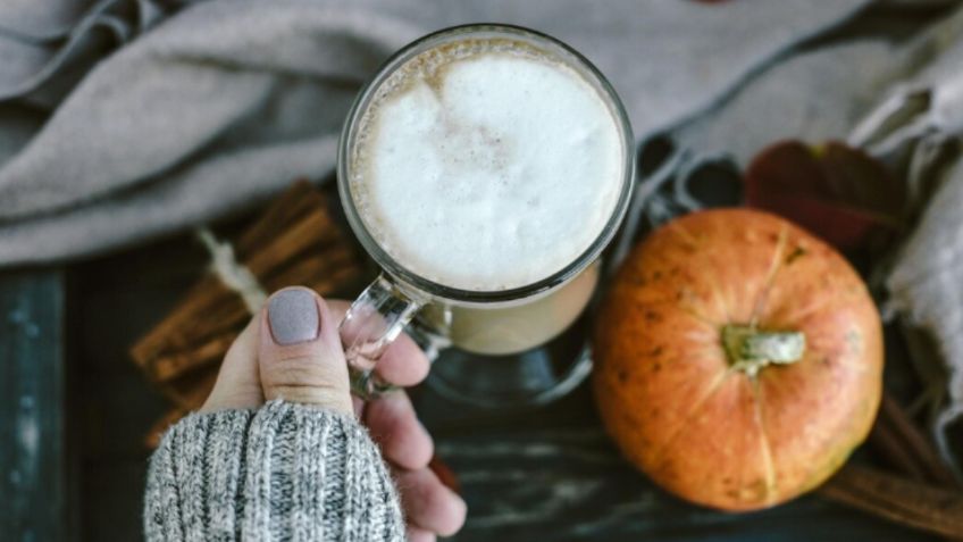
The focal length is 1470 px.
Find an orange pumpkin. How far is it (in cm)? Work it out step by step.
Pixel: (737, 359)
Endpoints: (703, 211), (771, 505)
Size in the image = sqrt((771 - 703)^2 + (505 - 211)^2) = 302 px
True size ≈ 9.8 cm
Depth = focal length * true size / size in the image = 1470 * 9.8 / 302 = 47.7 cm
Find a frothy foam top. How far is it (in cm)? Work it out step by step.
Pixel: (486, 165)
Endpoints: (350, 174), (622, 156)
Size in the image = sqrt((622 - 350)^2 + (174 - 156)^2) = 273 px
True size ≈ 7.9 cm
Depth = focal length * true size / size in the image = 1470 * 7.9 / 273 = 42.5 cm
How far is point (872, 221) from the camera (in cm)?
52.9
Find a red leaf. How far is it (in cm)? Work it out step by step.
Pixel: (826, 190)
Endpoints: (747, 169), (902, 211)
Size in the image = sqrt((902 - 747)^2 + (211 - 169)^2) = 161 px
True size ≈ 5.8 cm
Depth = focal length * true size / size in the image = 1470 * 5.8 / 161 = 53.0 cm
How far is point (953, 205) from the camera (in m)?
0.513
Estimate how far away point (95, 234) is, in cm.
53.7
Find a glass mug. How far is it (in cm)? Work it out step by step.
Pixel: (453, 303)
Endpoints: (371, 395), (562, 44)
Size in the image = sqrt((562 - 371)^2 + (395 - 44)^2) = 400 px
True size ≈ 11.8 cm
Depth = focal length * true size / size in the image = 1470 * 11.8 / 400 = 43.4 cm
